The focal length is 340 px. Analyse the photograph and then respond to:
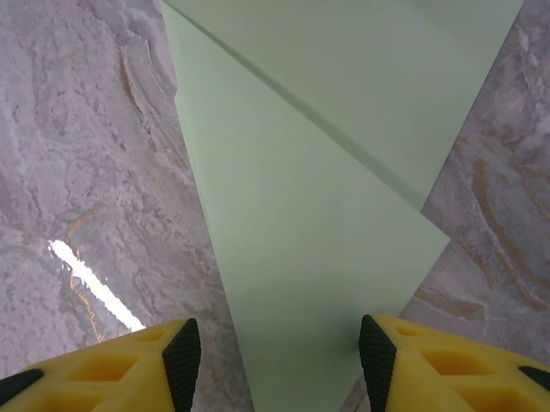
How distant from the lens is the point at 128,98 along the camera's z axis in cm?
12.3

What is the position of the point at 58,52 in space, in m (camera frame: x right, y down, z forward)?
(-0.083, -0.059, 0.126)

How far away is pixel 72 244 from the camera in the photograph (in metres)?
0.117

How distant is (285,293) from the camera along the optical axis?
0.367 ft

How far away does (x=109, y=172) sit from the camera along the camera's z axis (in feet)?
0.393

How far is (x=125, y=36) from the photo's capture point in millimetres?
126

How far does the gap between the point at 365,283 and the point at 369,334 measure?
27 mm

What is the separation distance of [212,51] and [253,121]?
3.2 centimetres

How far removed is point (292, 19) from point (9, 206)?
12.4 centimetres

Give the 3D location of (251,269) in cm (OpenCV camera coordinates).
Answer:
(-0.8, 2.1, 11.3)

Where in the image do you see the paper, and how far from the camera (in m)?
(317,257), 0.113 m

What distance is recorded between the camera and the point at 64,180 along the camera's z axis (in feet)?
0.395

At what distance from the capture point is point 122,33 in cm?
12.6

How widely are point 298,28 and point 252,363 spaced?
0.119 m

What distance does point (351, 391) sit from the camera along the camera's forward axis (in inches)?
4.24
